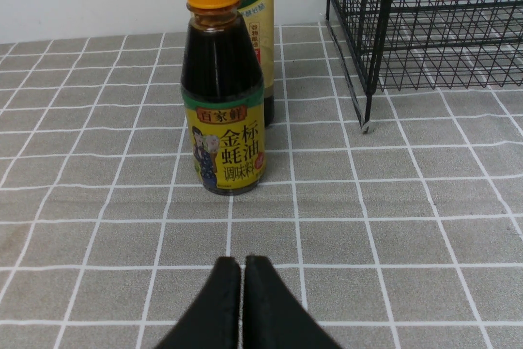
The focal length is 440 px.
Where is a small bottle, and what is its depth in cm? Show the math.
Position in the image: (222, 83)
Endpoints: (183, 98), (263, 95)
Apparent size = √((263 - 183)² + (98 - 95)²) = 80 px
Actual size ≈ 5.2 cm
Distance = focal length × actual size / apparent size = 440 × 5.2 / 80 = 28.6 cm
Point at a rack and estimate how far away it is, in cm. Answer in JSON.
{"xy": [433, 44], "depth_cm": 46.2}
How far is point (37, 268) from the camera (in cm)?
28.3
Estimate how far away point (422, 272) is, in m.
0.265
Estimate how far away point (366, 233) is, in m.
0.289
